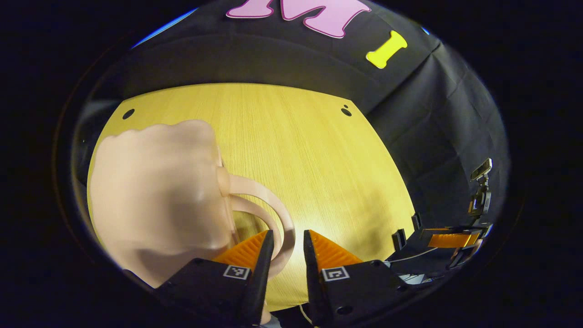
Q: Which lies at the greater depth: the surface at (323,250) or the surface at (318,167)? Use a full sentence.
A: Of the surface at (323,250) and the surface at (318,167), the camera is farther from the surface at (318,167).
Q: I want to know how far the surface at (311,161) is from the camera. [millimeters] Use a full sentence.
A: Along the camera's viewing axis, the surface at (311,161) is 387 mm out.
Q: What depth would a depth sensor at the camera report for the surface at (271,156)? [millimeters] Use a full sentence.
A: From the lens, the surface at (271,156) is about 349 mm away.
Q: Does the camera see the surface at (241,271) at a greater distance than the surface at (310,228)?
A: nope
Q: How far back from the lens is the surface at (272,139)? [millimeters] Use a full sentence.
A: From the lens, the surface at (272,139) is about 374 mm away.
